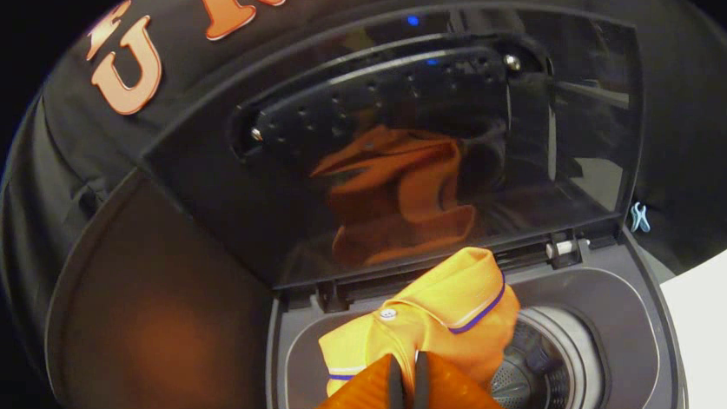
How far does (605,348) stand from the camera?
6.07 inches

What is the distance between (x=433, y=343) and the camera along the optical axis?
4.92 inches

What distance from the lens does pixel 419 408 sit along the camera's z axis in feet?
0.239

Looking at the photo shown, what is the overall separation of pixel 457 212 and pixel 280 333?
0.240 m

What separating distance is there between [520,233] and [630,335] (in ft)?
0.541

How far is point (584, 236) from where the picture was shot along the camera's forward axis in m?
0.224

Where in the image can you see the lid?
(401,140)

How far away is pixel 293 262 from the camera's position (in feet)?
0.915

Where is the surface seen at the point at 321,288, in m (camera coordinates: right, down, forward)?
(-0.047, 0.102, 0.288)

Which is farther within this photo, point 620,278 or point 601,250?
point 601,250

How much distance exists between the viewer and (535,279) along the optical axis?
0.758ft

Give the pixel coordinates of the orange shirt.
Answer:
(445, 304)

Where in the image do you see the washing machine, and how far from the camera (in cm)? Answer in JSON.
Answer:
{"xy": [627, 339], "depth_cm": 13.2}

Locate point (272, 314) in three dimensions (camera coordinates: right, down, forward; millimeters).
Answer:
(-111, 140, 288)

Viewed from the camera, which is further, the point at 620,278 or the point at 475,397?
the point at 620,278

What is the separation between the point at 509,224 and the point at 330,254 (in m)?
0.173

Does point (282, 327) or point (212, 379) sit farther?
point (282, 327)

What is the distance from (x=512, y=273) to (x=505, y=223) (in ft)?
0.223

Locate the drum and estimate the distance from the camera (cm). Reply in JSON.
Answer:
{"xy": [549, 365], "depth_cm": 19.7}

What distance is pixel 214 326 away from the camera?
22.3cm

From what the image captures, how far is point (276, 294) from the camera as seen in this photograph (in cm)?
30.5
